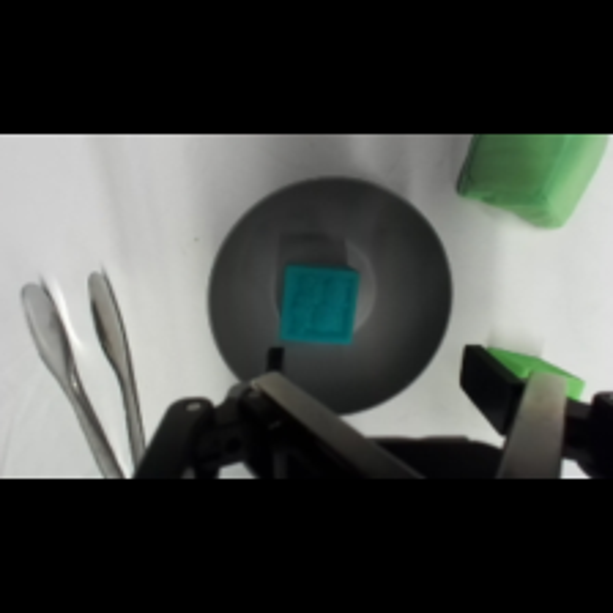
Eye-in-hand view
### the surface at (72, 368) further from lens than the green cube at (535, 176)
Yes.

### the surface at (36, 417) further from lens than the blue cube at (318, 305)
Yes.

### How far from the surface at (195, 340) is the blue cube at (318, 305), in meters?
0.130 meters.

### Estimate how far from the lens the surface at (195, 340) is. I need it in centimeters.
30.1 centimeters.

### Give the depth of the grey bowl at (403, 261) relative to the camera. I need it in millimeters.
270 millimeters.

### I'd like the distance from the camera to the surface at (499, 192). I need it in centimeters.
25.9 centimeters.

